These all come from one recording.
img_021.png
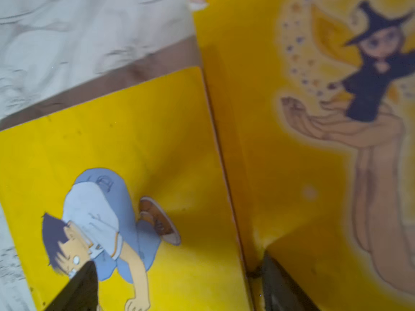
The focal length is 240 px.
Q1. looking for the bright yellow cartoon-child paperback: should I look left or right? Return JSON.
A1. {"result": "left"}

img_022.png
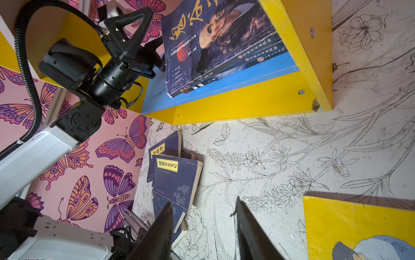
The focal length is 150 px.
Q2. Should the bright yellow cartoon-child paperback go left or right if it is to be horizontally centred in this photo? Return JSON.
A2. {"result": "left"}

